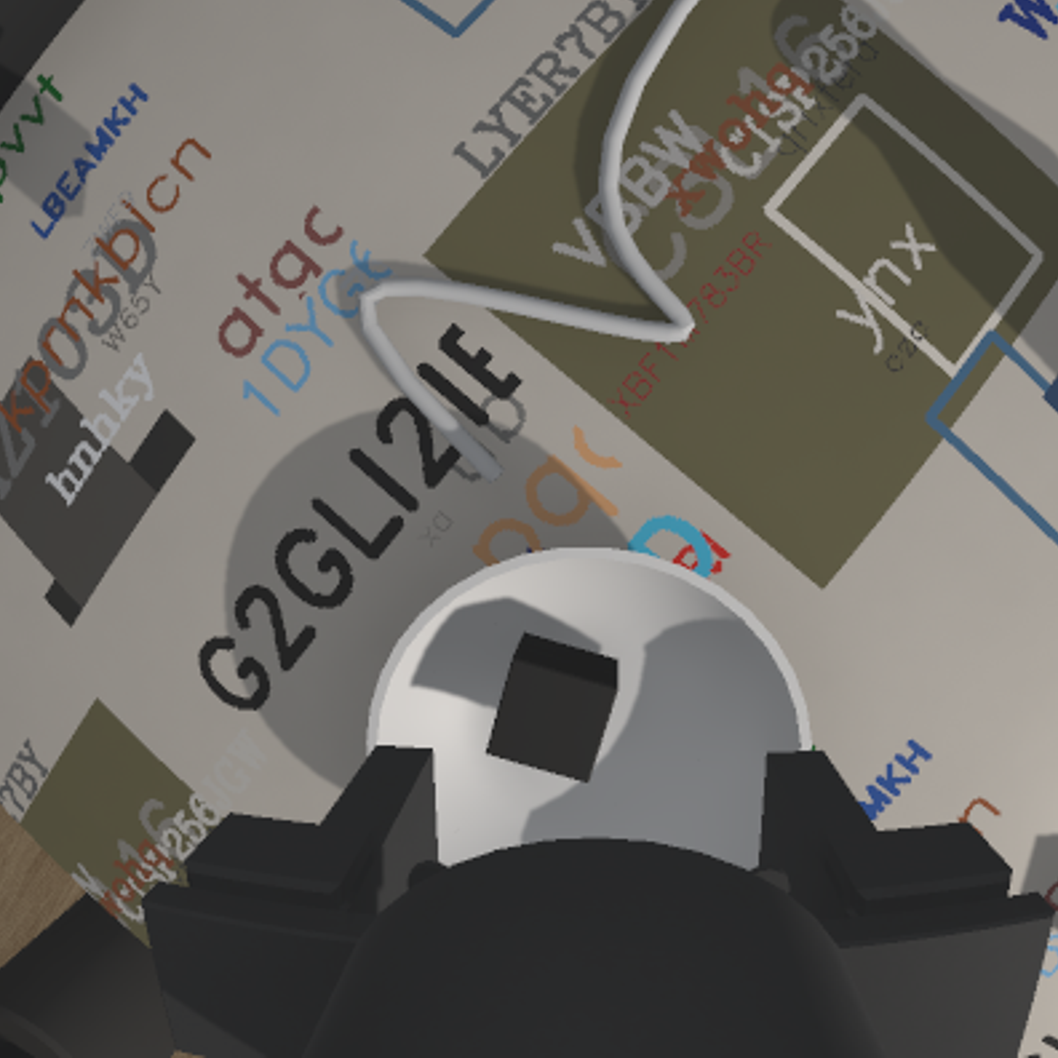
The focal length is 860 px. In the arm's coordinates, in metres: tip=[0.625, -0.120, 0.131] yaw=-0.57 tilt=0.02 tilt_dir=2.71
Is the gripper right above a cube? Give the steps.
Cube: at (554, 706)
Spot straight below the gripper: (607, 652)
Error right in the image: about -0.013 m
Error up in the image: about -0.007 m
Image right, in the arm's axes = (cos(yaw), sin(yaw)) = (cos(-0.57), sin(-0.57)) = (0.842, -0.540)
Image up, in the arm's axes = (-sin(yaw), cos(yaw)) = (0.540, 0.842)
Move = error right * image right + error up * image up = -0.013 * (0.842, -0.540) + (-0.007) * (0.540, 0.842) = (-0.015, 0.001) m
Goal = tip + move = (0.625, -0.120) + (-0.015, 0.001) = (0.610, -0.119) m
Distance to move = sqrt((-0.015)^2 + 0.001^2) = 0.015 m
Lined up (within 0.02 m)? 0.015 < 0.02, so yes
